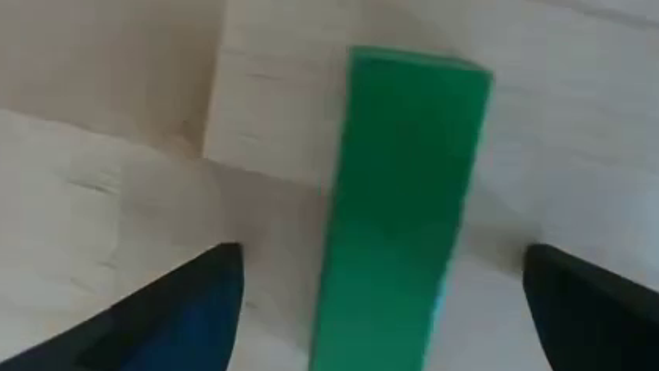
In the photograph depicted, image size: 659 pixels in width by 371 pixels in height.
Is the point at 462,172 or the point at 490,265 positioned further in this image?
the point at 490,265

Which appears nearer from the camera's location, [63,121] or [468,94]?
[468,94]

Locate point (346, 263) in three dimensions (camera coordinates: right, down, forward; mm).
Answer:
(3, 14, 93)

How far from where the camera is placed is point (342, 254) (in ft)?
0.30

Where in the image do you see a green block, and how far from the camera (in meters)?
(396, 223), 0.089 meters

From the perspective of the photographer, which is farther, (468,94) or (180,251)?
(180,251)

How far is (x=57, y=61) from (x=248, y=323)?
69 millimetres

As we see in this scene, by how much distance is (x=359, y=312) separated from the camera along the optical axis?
0.10 metres

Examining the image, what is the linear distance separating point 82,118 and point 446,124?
0.241 ft

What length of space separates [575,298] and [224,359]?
0.208ft

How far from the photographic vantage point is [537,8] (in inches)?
3.42

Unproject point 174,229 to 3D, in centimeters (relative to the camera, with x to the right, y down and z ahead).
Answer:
(-3.4, 1.0, 11.1)

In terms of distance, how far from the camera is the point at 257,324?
118 mm

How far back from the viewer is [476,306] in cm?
11.0

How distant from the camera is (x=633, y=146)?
94 millimetres

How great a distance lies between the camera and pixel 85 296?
121 millimetres

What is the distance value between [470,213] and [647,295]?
3.5 cm

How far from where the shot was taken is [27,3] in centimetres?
9.7
